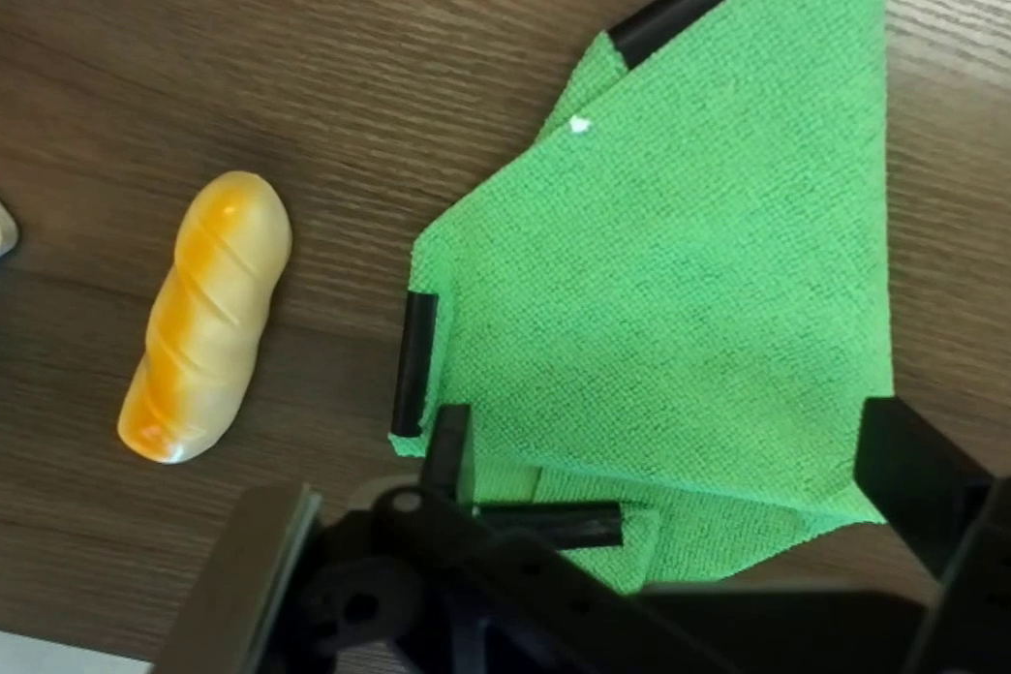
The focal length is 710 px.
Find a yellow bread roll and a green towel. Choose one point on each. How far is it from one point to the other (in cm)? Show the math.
Yellow bread roll: pixel (206, 321), depth ≈ 21.7 cm
Green towel: pixel (684, 271), depth ≈ 22.3 cm
Gap across the image ≈ 14.7 cm
Depth gap = 22.3 − 21.7 = 0.6 cm
Straight-line distance = √(gap across the image² + depth gap²) = √(14.7² + 0.6²) = 14.7 cm
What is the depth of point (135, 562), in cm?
27.5
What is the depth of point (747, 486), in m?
0.24
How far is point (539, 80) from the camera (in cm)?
21.9
